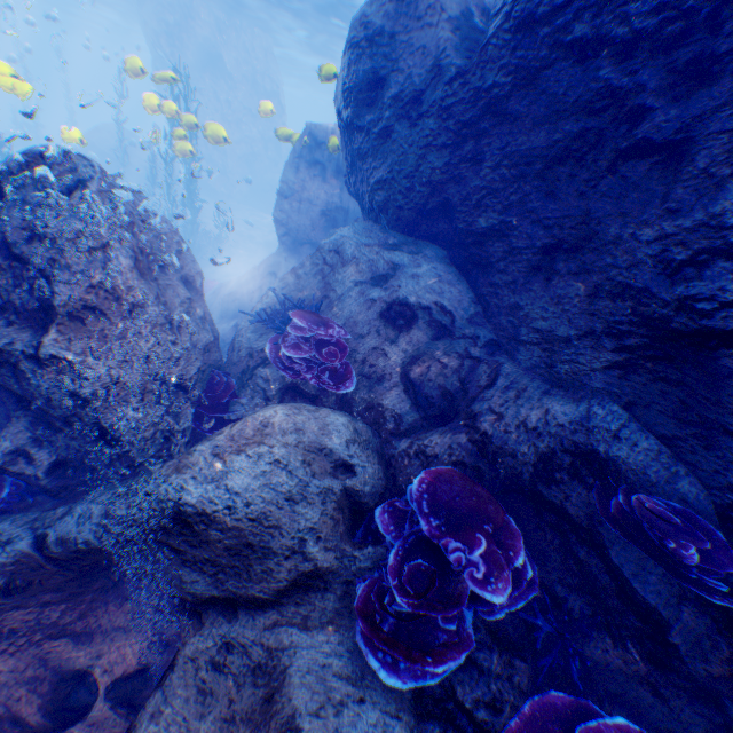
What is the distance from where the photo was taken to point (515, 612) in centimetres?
349

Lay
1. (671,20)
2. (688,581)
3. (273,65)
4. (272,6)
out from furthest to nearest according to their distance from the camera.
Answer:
(273,65) > (272,6) > (671,20) > (688,581)

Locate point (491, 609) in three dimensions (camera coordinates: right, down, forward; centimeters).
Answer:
(107, 207, 312)

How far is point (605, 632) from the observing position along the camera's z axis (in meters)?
3.17

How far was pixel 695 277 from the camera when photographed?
2.92m

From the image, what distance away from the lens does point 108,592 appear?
4055 millimetres

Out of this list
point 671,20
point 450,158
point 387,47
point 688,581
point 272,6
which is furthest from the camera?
point 272,6

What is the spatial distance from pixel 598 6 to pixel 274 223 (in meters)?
9.47

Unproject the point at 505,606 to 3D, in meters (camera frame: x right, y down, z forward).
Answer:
(1.21, 2.09, 3.19)

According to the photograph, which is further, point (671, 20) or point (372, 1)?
point (372, 1)

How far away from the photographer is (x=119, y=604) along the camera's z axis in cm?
410

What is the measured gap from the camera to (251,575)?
3.03 m

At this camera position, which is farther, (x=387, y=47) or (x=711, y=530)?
(x=387, y=47)

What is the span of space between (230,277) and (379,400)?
59.1 feet

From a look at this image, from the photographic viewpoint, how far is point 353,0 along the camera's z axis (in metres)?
19.0

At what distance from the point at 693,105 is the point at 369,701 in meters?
5.29

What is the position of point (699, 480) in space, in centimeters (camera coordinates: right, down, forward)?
(288, 99, 317)

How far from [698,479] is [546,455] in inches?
46.5

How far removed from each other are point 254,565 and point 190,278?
151 inches

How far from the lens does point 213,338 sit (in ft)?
16.9

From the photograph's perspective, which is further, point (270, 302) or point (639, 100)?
point (270, 302)

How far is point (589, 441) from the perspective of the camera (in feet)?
11.6

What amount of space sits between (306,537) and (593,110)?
15.6 ft
